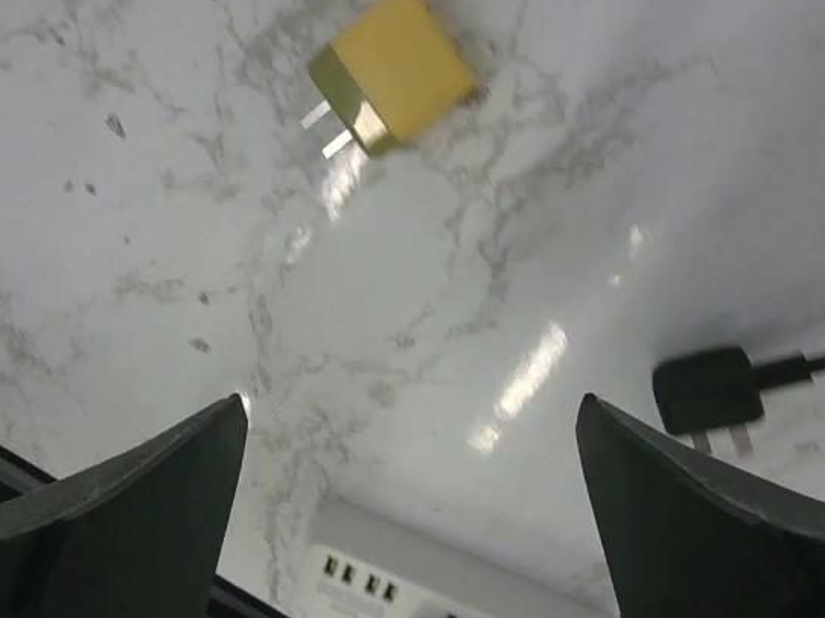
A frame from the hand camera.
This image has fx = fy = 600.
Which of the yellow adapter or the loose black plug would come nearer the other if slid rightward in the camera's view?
The yellow adapter.
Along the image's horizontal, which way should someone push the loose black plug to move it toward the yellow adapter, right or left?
Left.
